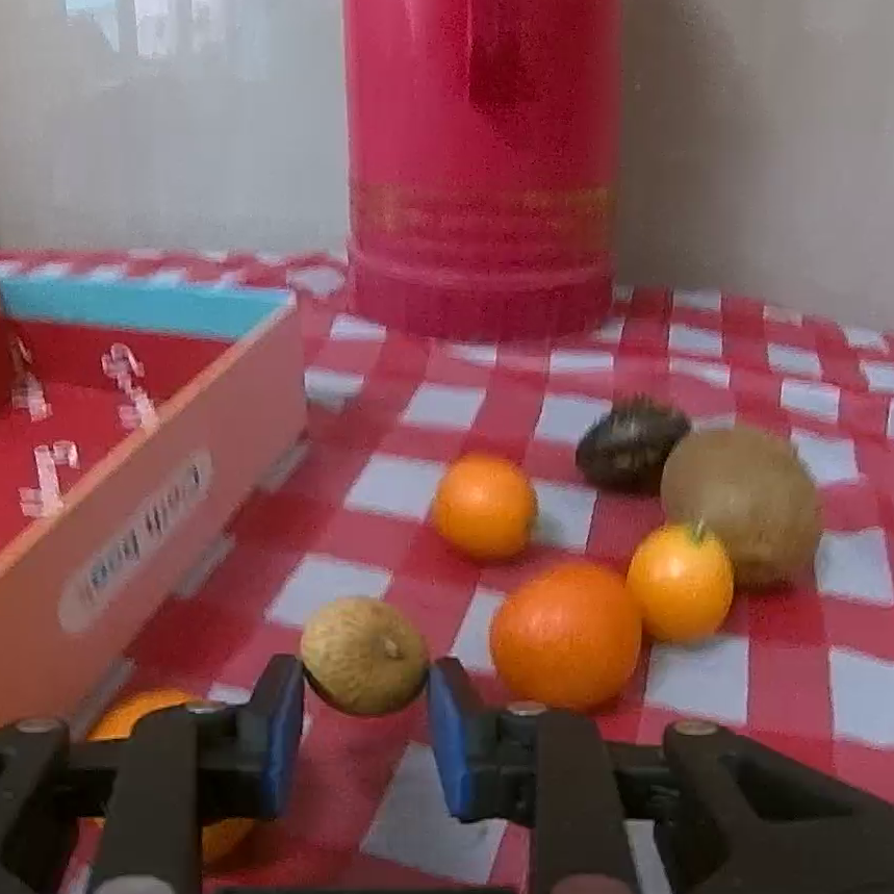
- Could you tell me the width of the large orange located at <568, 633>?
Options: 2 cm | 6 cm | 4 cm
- 4 cm
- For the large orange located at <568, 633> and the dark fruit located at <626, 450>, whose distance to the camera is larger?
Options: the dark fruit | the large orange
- the dark fruit
